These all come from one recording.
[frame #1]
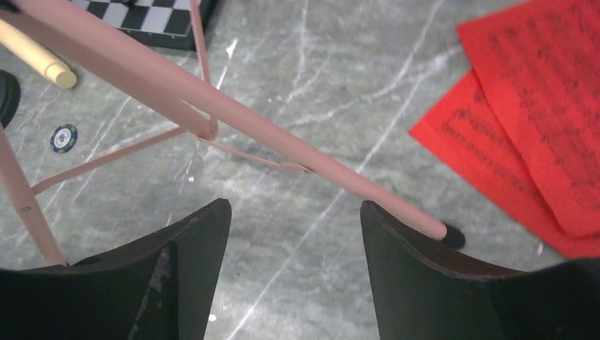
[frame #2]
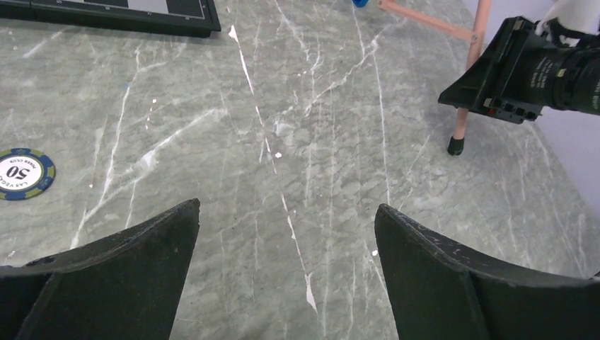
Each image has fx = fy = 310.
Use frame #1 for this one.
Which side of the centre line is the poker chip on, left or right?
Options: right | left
left
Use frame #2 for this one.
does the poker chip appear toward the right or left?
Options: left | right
left
